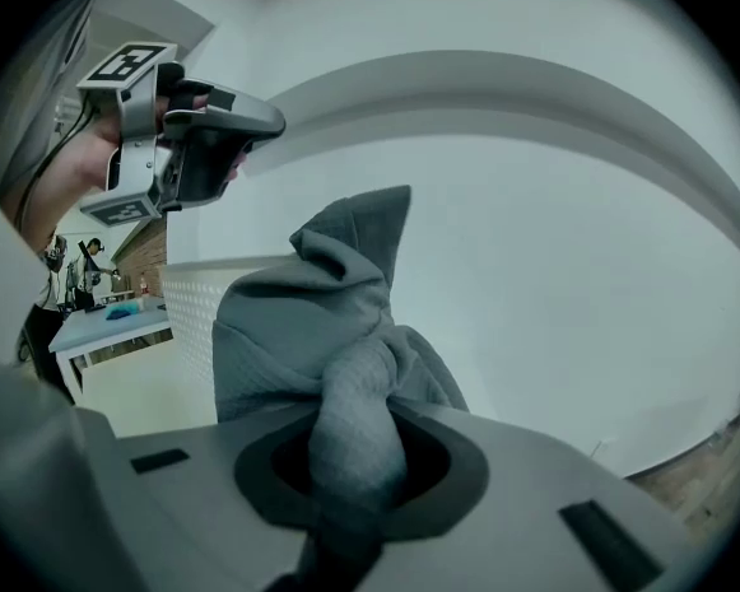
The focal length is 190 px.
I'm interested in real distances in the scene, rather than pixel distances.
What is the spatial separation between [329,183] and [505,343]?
653 mm

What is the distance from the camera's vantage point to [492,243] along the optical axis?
1.352 ft

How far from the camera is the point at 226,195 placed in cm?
53.8

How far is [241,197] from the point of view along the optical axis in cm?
59.8

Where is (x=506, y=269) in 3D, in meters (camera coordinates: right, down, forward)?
(0.327, -0.067, 0.408)

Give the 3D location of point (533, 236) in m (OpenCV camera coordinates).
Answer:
(0.392, -0.147, 0.377)

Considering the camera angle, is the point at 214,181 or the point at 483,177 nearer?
the point at 214,181

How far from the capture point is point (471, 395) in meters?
0.47

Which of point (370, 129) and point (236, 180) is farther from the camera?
point (236, 180)

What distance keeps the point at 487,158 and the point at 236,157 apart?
1.736 feet

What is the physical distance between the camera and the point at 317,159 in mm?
522

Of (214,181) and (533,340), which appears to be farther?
(533,340)

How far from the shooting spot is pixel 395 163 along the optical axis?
0.46 meters

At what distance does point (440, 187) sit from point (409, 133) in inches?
7.28

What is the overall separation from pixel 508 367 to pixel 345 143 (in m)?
0.78

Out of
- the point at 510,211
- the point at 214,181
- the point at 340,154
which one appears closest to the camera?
the point at 214,181

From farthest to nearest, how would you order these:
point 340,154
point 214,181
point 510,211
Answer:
1. point 340,154
2. point 510,211
3. point 214,181

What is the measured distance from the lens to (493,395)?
44.7 cm

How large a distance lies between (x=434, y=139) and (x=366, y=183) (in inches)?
8.67

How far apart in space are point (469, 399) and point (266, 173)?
0.99 m

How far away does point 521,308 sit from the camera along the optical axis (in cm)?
40.5

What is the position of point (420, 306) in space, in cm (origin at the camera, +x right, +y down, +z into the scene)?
(13.0, 2.6, 48.3)

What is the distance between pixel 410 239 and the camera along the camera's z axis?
0.47m
